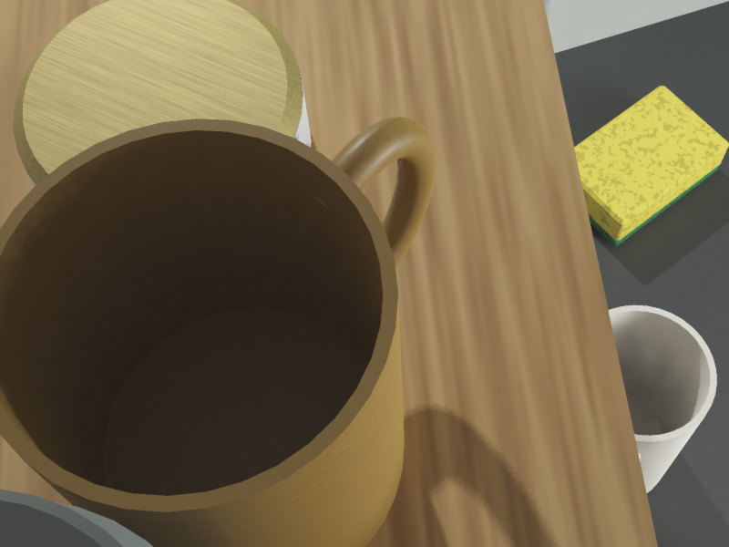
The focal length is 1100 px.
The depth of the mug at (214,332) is 0.317 metres.
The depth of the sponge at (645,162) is 0.665 metres.
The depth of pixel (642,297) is 0.658 metres.
